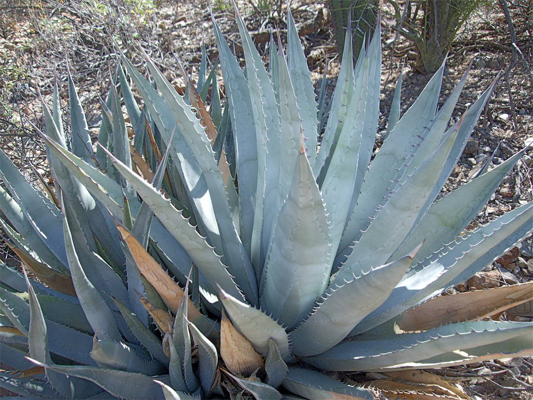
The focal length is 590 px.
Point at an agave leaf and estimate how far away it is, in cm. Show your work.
Location: (263, 142)
Endpoints: (233, 4), (263, 262)
Span in pixels = sqrt((263 - 233)^2 + (262 - 4)^2) = 260 px
True span ≈ 48.3 cm
Distance from the camera = focal length * true span / span in pixels = 590 * 48.3 / 260 = 109.6 cm
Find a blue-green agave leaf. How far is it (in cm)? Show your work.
Location: (241, 137)
Endpoints: (211, 15), (256, 273)
Span in pixels = sqrt((256 - 211)^2 + (273 - 15)^2) = 262 px
True span ≈ 51.9 cm
Distance from the camera = focal length * true span / span in pixels = 590 * 51.9 / 262 = 116.9 cm
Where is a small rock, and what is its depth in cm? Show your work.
Location: (484, 280)
Endpoints: (467, 284), (501, 276)
Span in pixels = sqrt((501 - 467)^2 + (284 - 276)^2) = 35 px
True span ≈ 8.5 cm
Distance from the camera = focal length * true span / span in pixels = 590 * 8.5 / 35 = 143.3 cm
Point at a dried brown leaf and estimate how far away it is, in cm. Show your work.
Location: (46, 273)
Endpoints: (6, 242), (76, 296)
Span in pixels = sqrt((76 - 6)^2 + (296 - 242)^2) = 88 px
True span ≈ 17.1 cm
Distance from the camera = focal length * true span / span in pixels = 590 * 17.1 / 88 = 114.6 cm
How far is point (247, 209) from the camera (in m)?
1.16
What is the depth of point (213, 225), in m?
1.09
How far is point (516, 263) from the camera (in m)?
1.47
